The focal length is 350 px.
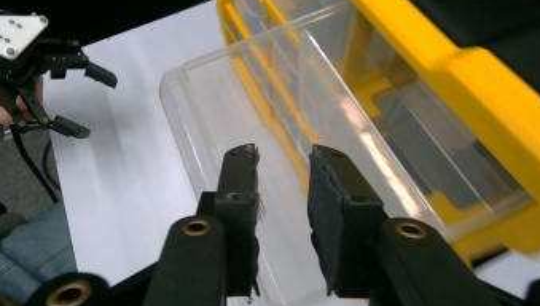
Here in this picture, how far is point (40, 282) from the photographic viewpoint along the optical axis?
482 mm

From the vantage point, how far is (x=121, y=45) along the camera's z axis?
1.873 ft

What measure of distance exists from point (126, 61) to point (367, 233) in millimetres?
569

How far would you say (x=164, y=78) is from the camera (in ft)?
0.52

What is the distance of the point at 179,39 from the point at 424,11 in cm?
49.0

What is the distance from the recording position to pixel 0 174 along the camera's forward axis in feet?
3.87

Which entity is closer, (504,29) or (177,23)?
(504,29)

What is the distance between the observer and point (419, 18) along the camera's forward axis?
15.2 cm

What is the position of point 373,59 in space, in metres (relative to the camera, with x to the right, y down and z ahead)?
(0.067, -0.061, 0.228)

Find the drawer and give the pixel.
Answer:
[230, 99]

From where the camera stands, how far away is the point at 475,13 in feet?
0.50

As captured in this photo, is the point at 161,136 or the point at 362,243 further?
the point at 161,136

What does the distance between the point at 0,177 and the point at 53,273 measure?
0.94 meters

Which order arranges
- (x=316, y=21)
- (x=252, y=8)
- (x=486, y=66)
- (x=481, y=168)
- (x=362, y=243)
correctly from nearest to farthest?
(x=362, y=243) < (x=486, y=66) < (x=316, y=21) < (x=481, y=168) < (x=252, y=8)

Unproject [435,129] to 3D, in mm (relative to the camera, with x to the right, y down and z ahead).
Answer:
(108, -15, 234)

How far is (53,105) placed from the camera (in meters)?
0.52

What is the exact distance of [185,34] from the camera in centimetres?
57.7

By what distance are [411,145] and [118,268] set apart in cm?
34.9
